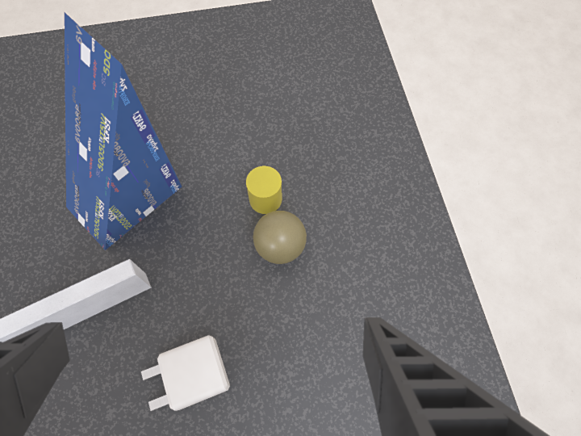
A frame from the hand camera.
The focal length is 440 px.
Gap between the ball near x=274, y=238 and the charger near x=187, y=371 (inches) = 2.8
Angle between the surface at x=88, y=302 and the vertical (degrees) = 0
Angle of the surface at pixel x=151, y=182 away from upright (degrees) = 0
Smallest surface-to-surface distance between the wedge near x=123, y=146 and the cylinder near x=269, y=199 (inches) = 2.4
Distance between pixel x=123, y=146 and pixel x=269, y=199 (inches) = 4.6
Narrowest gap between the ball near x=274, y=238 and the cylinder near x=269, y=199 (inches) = 0.4
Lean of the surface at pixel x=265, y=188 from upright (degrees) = 90
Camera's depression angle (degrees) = 67
